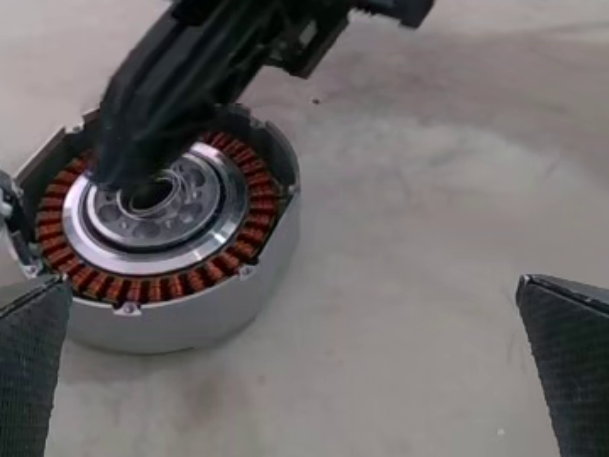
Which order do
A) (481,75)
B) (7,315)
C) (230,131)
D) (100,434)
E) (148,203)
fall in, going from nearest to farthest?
1. (7,315)
2. (100,434)
3. (148,203)
4. (230,131)
5. (481,75)

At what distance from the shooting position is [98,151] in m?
0.19

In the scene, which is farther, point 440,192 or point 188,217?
point 440,192

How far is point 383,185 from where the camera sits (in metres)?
0.25

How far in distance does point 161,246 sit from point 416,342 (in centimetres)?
8.3

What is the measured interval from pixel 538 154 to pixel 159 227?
0.491 feet

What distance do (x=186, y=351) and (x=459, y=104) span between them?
0.16 meters

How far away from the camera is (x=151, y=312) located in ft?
0.59

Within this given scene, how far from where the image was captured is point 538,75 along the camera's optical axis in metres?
0.30

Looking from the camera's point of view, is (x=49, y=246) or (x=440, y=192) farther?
(x=440, y=192)

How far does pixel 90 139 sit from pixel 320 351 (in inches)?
4.22

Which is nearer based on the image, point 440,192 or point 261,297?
point 261,297

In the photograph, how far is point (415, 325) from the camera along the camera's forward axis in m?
0.21

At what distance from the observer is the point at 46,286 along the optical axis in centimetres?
9.5

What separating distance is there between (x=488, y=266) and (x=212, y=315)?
0.10m

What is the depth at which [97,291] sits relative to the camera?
0.19 meters

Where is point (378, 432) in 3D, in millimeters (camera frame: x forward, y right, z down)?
(188, 21, 57)

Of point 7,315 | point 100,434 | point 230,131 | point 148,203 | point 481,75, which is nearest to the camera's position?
point 7,315

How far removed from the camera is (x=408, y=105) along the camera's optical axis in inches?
11.10

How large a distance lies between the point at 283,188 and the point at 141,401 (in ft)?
0.26

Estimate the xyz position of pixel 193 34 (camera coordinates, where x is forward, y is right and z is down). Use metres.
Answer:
(0.189, -0.032, -0.056)

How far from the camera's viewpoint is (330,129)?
10.68 inches

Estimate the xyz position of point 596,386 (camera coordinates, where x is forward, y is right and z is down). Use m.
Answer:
(0.086, 0.036, 0.020)
